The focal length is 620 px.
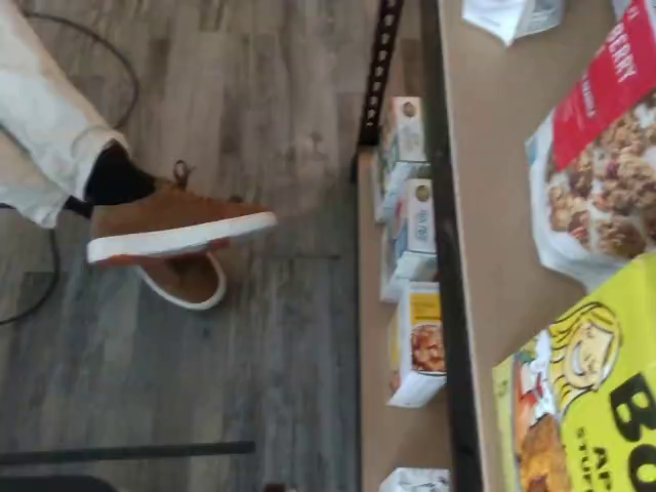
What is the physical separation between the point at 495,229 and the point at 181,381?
2.617ft

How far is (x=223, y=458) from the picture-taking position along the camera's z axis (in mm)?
1014

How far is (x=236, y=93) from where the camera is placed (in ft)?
4.475

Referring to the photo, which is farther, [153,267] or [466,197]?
[153,267]

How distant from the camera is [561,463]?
26.3 cm

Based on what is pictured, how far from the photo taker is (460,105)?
1.448ft

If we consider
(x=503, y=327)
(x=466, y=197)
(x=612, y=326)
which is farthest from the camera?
(x=466, y=197)

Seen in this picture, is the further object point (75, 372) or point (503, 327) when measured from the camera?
point (75, 372)

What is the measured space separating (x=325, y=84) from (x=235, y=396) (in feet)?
2.373

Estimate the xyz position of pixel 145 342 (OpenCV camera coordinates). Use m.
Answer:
(-0.338, 0.151, 1.093)

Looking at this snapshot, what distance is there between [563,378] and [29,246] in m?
1.130

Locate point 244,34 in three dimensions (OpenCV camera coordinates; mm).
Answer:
(-215, -519, 1447)

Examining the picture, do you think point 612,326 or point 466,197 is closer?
point 612,326

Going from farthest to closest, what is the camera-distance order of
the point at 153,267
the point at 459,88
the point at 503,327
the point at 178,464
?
the point at 153,267 → the point at 178,464 → the point at 459,88 → the point at 503,327

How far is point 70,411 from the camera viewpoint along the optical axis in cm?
103.4

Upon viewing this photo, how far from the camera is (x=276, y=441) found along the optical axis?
1.033 meters

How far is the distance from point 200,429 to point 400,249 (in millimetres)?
450

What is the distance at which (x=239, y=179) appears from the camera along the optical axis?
49.64 inches

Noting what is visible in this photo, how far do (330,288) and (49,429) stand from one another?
0.530 m

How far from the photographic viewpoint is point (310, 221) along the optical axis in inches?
48.24

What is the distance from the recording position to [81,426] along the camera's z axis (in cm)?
102.3

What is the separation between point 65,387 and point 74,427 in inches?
2.82

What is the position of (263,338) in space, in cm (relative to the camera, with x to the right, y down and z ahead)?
(-13.1, 14.6, 111.0)
